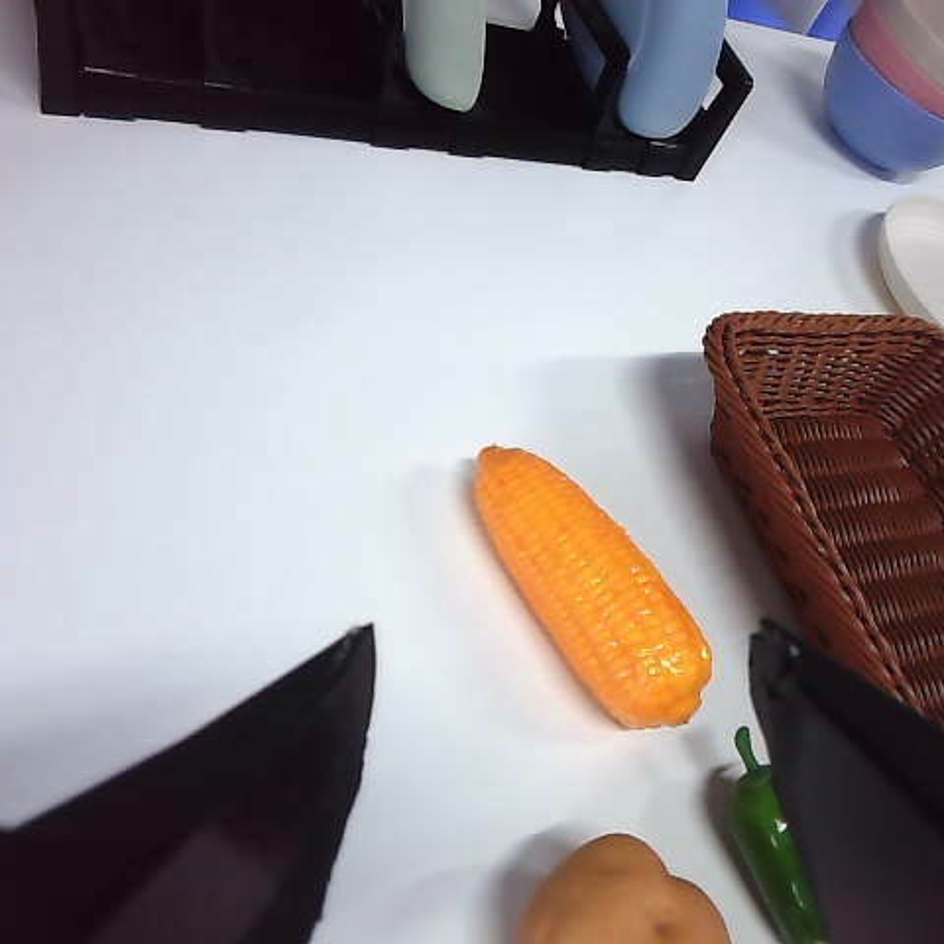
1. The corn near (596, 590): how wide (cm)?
5 centimetres
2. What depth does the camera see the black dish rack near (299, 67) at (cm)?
49 centimetres
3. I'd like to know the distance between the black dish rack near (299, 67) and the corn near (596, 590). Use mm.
347 millimetres
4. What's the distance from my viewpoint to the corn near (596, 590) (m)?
0.34 metres
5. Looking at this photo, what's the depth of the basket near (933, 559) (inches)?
19 inches
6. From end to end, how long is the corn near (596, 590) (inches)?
5 inches
